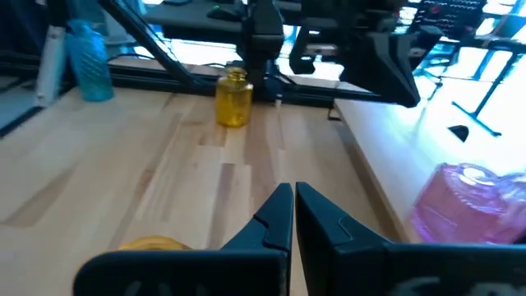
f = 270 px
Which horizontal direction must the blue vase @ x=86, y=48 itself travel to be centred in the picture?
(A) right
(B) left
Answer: (A) right
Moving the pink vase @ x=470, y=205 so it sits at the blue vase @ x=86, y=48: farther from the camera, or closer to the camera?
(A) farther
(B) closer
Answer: (A) farther
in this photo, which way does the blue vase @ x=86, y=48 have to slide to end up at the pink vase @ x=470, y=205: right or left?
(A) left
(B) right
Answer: (B) right
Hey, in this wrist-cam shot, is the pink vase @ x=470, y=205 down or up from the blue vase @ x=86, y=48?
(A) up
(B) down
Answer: (B) down
